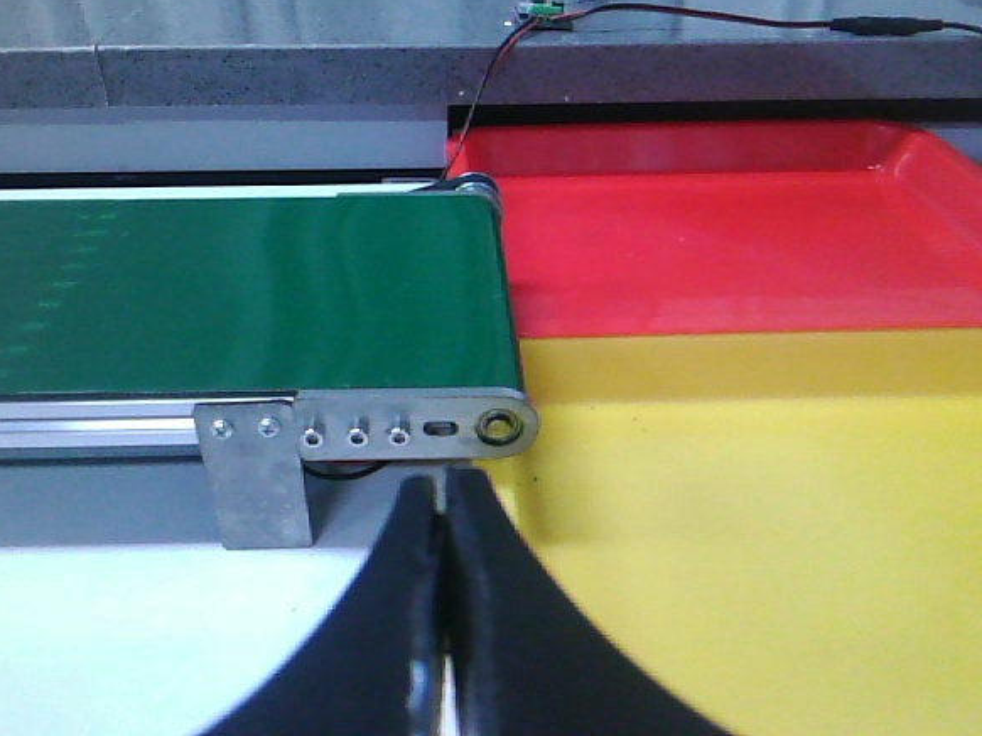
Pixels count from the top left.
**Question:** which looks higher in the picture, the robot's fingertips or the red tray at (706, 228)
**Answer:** the red tray at (706, 228)

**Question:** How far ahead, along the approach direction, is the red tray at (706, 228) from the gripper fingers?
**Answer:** 40.2 centimeters

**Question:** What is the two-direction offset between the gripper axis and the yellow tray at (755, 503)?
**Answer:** 11.9 centimeters to the right / 11.2 centimeters down

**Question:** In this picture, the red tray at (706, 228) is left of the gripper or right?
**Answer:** right

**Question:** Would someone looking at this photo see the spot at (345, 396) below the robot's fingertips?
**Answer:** no

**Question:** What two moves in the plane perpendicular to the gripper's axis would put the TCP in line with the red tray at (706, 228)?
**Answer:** 16.0 centimeters to the right / 6.1 centimeters down

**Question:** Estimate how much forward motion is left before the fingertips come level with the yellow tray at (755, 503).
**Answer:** 18.0 centimeters

